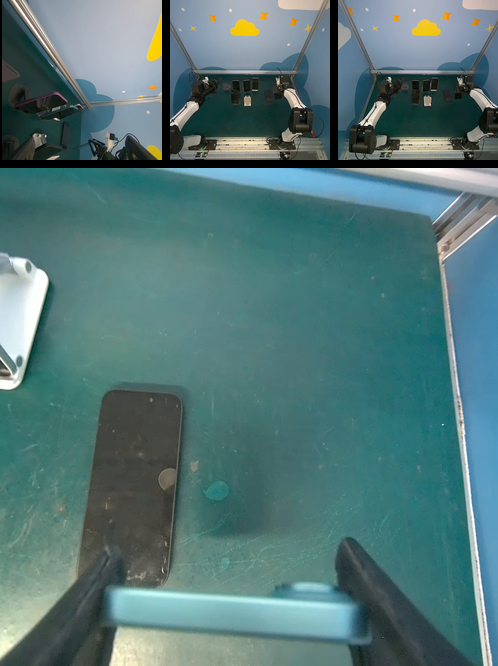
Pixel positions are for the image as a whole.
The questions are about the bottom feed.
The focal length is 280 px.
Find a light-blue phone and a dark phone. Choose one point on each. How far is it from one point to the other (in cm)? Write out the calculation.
Light-blue phone: pixel (232, 614), depth ≈ 6.4 cm
Dark phone: pixel (133, 487), depth ≈ 22.9 cm
Gap across the image ≈ 7.9 cm
Depth gap = 22.9 - 6.4 = 16.5 cm
Distance = sqrt(gap across the image^2 + depth gap^2) = sqrt(7.9^2 + 16.5^2) = 18.3 cm
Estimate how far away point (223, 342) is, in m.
0.275
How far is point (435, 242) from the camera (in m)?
0.329
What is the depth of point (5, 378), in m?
0.232
